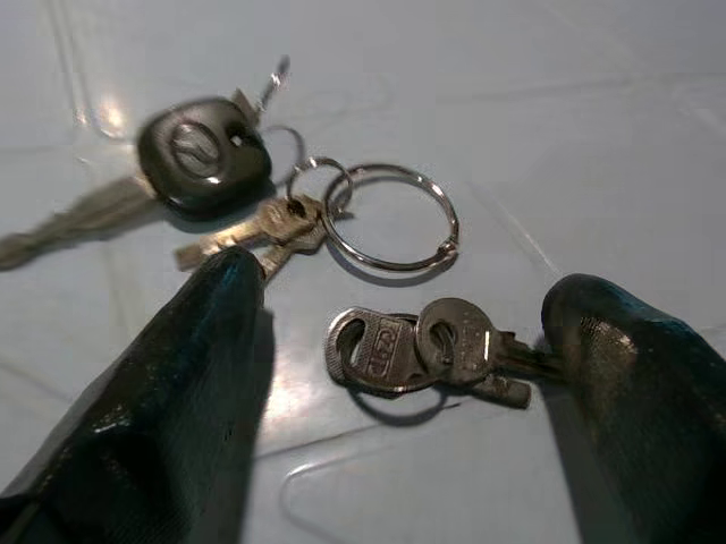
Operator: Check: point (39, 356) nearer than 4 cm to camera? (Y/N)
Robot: N
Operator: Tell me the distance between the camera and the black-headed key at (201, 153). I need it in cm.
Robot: 12.1 cm.
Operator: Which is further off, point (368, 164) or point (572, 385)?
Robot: Looks like point (368, 164).
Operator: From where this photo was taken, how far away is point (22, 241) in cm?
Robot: Its depth is about 11.4 cm.
